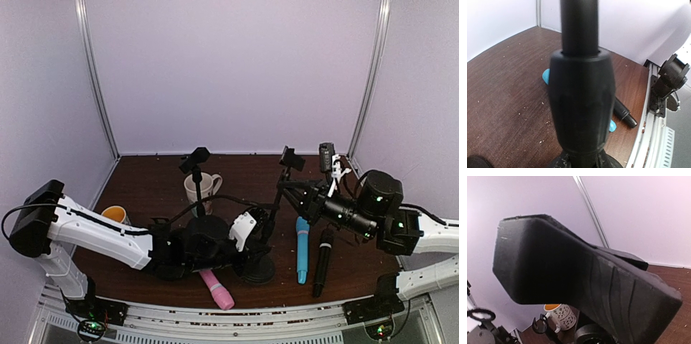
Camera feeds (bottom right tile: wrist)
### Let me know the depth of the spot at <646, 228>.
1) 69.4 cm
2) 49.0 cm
1) 69.4 cm

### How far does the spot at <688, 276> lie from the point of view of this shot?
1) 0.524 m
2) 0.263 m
1) 0.524 m

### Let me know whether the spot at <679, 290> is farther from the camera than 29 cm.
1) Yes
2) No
1) Yes

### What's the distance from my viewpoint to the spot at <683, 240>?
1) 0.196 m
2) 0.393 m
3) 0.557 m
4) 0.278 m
3) 0.557 m

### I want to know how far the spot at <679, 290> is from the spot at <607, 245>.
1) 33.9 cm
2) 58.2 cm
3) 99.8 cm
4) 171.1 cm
2) 58.2 cm

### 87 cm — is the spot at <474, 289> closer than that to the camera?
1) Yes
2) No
1) Yes

